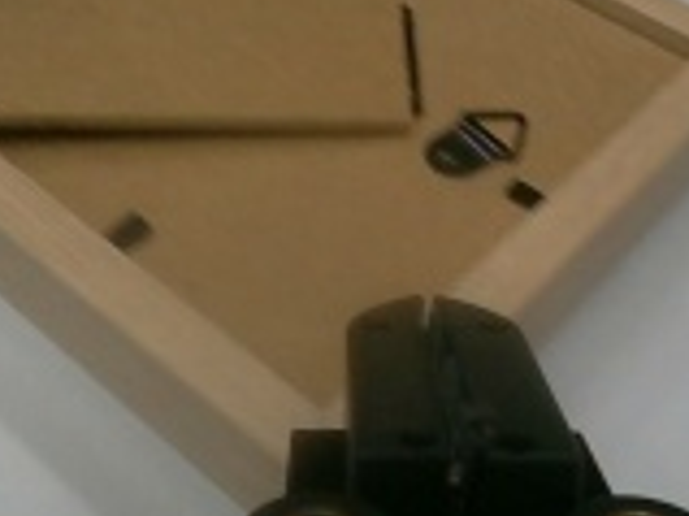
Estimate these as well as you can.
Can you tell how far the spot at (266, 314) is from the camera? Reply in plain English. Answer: 13.1 centimetres.
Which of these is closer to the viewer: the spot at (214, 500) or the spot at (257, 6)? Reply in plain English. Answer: Going with the spot at (214, 500).
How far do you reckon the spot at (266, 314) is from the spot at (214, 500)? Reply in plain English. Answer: They're about 3.2 centimetres apart.
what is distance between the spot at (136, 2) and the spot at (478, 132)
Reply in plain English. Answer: Just about 6.3 centimetres.
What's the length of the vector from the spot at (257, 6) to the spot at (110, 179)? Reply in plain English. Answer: About 4.4 centimetres apart.
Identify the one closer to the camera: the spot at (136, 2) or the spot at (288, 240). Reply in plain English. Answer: The spot at (288, 240) is the nearer one.
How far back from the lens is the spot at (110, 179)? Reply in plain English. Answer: It's 14.6 centimetres away.
